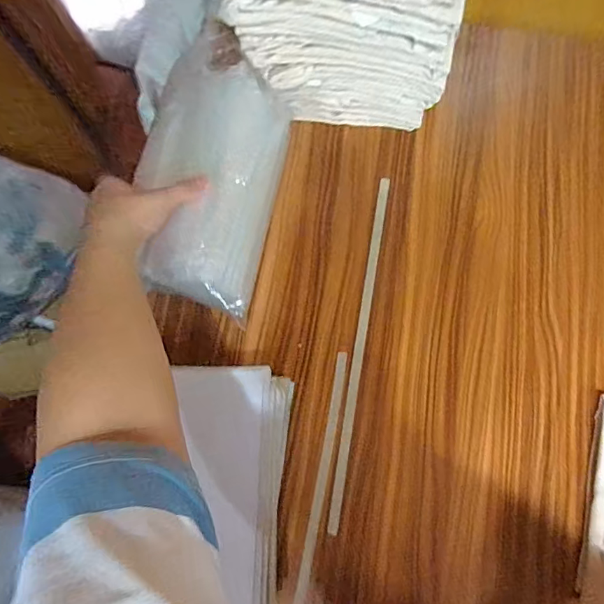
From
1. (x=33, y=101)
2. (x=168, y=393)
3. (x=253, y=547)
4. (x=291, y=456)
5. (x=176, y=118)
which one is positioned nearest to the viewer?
(x=168, y=393)

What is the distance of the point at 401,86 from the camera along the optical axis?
0.628 meters

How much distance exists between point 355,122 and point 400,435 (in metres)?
0.449

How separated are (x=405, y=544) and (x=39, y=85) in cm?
161.7

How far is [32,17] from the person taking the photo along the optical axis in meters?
1.526

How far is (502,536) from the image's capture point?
0.477m

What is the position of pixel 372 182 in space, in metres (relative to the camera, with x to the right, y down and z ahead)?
(0.107, -0.162, 0.667)

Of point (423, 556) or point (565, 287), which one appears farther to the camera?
point (565, 287)

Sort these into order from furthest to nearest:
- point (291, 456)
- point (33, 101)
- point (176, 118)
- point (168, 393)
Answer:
1. point (33, 101)
2. point (176, 118)
3. point (291, 456)
4. point (168, 393)

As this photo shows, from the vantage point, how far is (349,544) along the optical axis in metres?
0.500

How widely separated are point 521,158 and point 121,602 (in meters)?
0.695

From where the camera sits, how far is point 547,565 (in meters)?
0.455

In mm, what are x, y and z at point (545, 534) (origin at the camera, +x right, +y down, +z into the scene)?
(295, 281, 467)

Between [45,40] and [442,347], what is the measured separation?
61.19 inches

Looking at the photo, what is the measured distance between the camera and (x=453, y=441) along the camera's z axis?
0.526 meters

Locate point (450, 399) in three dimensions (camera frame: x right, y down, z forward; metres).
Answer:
(0.193, 0.127, 0.544)

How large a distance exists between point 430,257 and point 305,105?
27.0cm

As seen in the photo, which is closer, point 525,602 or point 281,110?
point 525,602

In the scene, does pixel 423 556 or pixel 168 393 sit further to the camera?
pixel 423 556

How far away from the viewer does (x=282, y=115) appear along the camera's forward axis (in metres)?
0.641

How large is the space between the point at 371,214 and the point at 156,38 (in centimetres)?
66.8

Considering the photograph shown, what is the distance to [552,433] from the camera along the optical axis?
0.510 meters

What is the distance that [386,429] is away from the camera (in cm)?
54.1
